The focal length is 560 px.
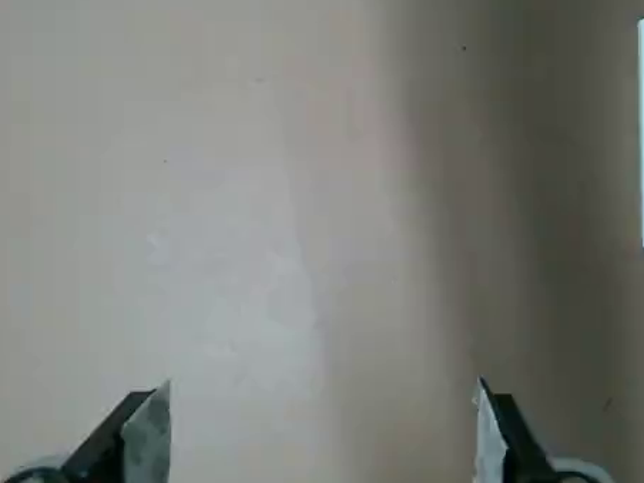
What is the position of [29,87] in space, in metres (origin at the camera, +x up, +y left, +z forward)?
(0.145, 0.274, 0.527)

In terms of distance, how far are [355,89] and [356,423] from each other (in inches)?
13.46

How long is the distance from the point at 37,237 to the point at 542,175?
19.53 inches

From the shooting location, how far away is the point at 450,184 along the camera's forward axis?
528 mm

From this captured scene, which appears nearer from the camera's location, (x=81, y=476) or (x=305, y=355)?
(x=81, y=476)

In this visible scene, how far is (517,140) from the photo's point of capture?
0.517 meters

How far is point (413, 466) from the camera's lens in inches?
23.32

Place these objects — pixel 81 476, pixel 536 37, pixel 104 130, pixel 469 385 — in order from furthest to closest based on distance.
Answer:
pixel 469 385
pixel 104 130
pixel 536 37
pixel 81 476

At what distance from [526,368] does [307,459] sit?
250 mm

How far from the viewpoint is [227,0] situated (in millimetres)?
503

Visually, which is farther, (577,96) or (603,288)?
(603,288)

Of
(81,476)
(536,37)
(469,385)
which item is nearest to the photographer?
(81,476)

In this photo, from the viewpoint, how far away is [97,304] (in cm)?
56.8

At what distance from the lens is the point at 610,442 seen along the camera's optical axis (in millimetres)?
577

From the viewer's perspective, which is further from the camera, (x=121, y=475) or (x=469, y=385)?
(x=469, y=385)

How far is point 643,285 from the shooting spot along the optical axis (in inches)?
21.28

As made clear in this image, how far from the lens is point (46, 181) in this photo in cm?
54.4

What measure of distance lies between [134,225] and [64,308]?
11.4 centimetres

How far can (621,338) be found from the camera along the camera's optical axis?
1.814ft

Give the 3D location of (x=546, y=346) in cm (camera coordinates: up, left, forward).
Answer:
(-10.8, -23.1, 55.8)

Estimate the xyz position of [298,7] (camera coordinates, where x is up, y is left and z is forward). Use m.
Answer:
(0.215, 0.021, 0.501)

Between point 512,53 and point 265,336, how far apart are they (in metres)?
0.365

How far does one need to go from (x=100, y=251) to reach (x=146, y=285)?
0.055m
